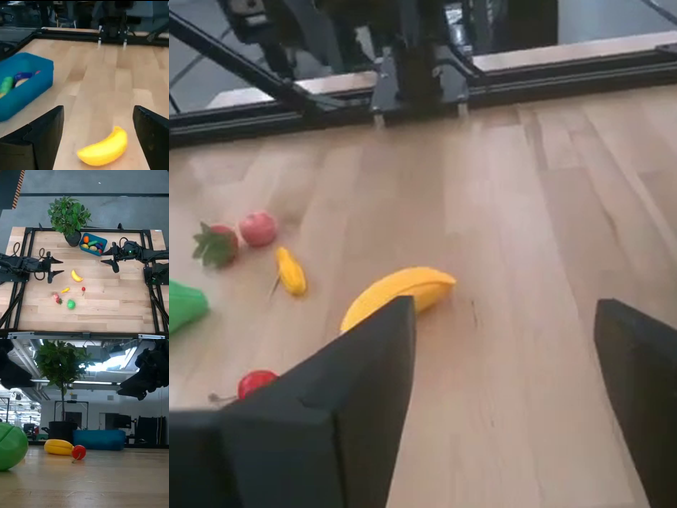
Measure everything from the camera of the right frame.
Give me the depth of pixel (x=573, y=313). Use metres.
Approximately 0.326 metres.
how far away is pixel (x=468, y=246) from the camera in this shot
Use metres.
About 0.402 metres from the camera.
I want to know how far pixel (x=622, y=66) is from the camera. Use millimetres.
It's 594 millimetres away.
